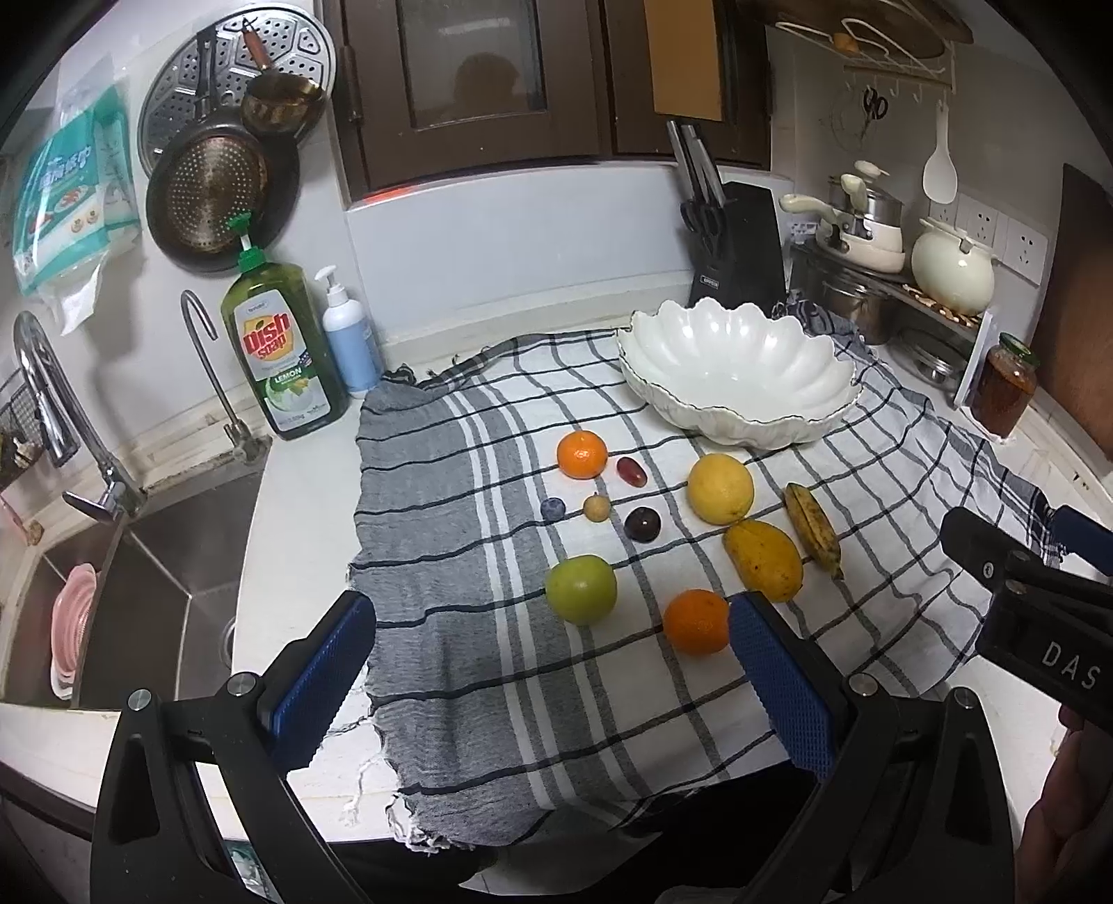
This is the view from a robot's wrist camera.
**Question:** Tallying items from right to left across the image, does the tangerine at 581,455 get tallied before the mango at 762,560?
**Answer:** No

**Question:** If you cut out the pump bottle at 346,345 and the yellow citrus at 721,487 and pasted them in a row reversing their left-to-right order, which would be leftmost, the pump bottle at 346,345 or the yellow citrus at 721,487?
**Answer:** The yellow citrus

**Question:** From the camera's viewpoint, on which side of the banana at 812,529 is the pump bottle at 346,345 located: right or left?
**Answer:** Left

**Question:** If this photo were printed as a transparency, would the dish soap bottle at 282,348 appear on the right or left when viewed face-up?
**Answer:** Left

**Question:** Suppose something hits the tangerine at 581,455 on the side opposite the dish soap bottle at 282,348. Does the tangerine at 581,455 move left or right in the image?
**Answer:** Left

